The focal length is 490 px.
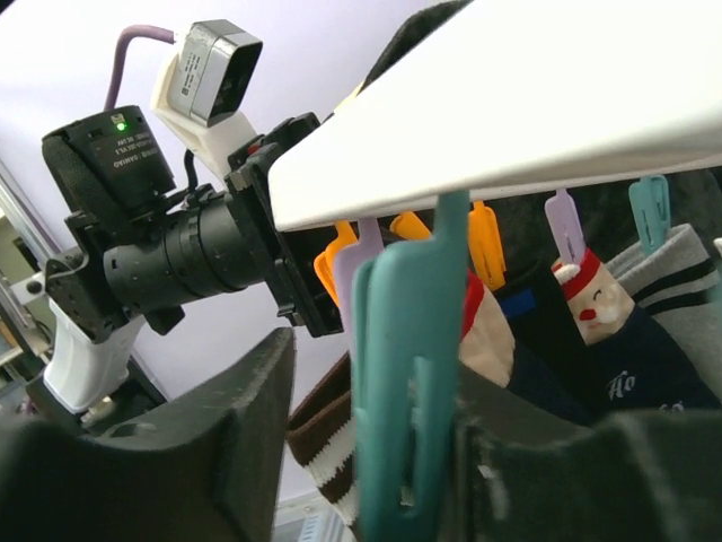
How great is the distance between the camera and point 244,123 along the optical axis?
27.0 centimetres

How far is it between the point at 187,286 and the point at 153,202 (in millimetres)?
53

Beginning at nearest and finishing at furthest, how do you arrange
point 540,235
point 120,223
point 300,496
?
point 120,223, point 540,235, point 300,496

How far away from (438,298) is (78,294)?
0.307m

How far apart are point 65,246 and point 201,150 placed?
683 millimetres

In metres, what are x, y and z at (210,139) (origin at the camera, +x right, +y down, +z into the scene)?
(-0.076, -0.066, 0.246)

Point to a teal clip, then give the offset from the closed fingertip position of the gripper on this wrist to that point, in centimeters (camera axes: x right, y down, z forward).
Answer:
(412, 373), offset (1.2, -0.4, -7.2)

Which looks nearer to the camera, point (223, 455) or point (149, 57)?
point (223, 455)

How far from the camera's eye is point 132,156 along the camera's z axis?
27.4 cm

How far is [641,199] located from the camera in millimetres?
480

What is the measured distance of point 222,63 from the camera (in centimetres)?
22.4

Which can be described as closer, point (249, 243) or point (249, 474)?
point (249, 474)

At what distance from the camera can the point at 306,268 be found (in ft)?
0.805

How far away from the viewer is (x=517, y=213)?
1.498 ft

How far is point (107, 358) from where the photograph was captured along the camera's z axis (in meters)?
0.420

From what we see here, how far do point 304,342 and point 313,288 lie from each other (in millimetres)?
568

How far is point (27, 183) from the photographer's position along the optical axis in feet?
2.524

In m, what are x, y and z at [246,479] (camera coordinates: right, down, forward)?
(-0.019, 0.034, 0.079)
